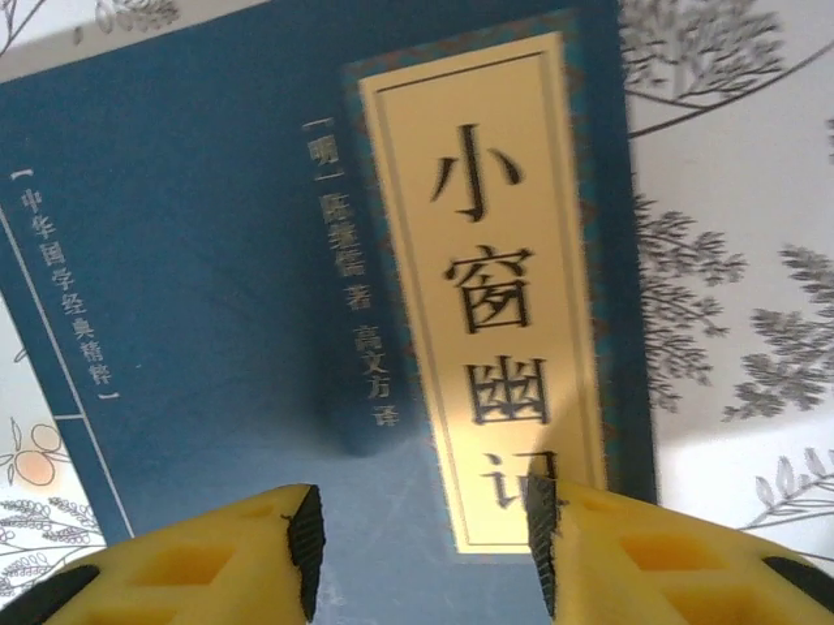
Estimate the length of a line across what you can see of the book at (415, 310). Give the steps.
Actual size ≈ 13.5 cm
Edge pixels: (12, 315), (639, 308)
Apparent size = sqrt((639 - 12)^2 + (315 - 308)^2) = 627 px
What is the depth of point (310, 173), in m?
0.096
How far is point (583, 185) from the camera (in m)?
0.088
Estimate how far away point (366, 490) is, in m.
0.113
